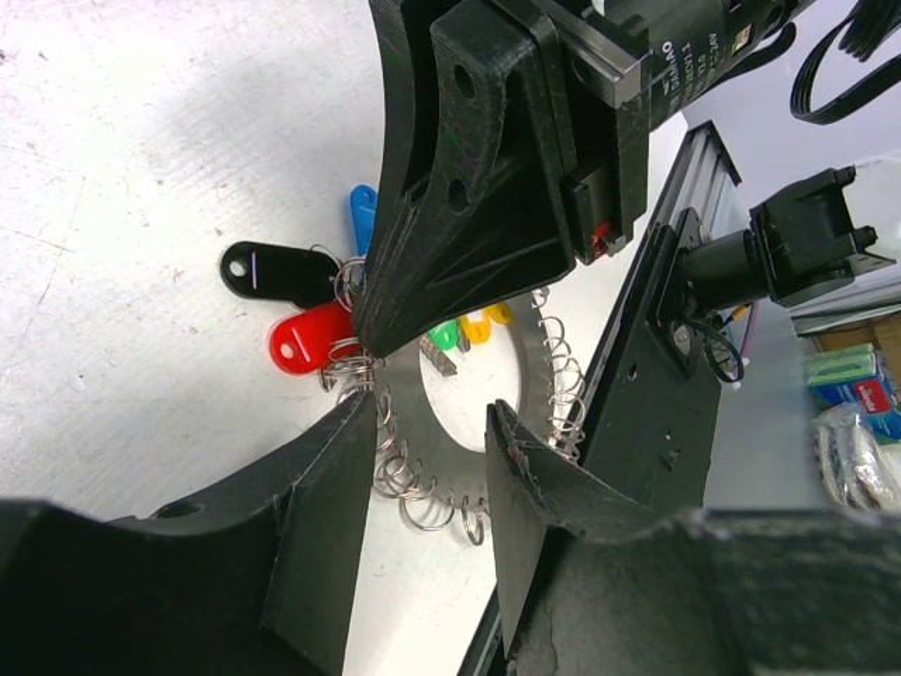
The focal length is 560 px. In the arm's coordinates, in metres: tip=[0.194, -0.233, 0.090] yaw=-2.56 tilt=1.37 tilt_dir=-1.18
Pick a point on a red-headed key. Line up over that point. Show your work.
Red-headed key: pixel (301, 341)
Going straight down, the gripper lands at: (290, 450)
Error right in the image ≈ -0.004 m
Error up in the image ≈ 0.041 m
Image right, in the arm's axes = (cos(yaw), sin(yaw)) = (cos(-2.56), sin(-2.56)) = (-0.836, -0.549)
Image up, in the arm's axes = (-sin(yaw), cos(yaw)) = (0.549, -0.836)
Move = error right × image right + error up × image up = -0.004 × (-0.836, -0.549) + 0.041 × (0.549, -0.836) = (0.026, -0.032) m
New position = tip + move = (0.194, -0.233) + (0.026, -0.032) = (0.220, -0.265) m
Distance to move = √(0.026² + (-0.032)²) = 0.041 m
Lined up already (within 0.02 m)? 0.041 ≥ 0.02, so no
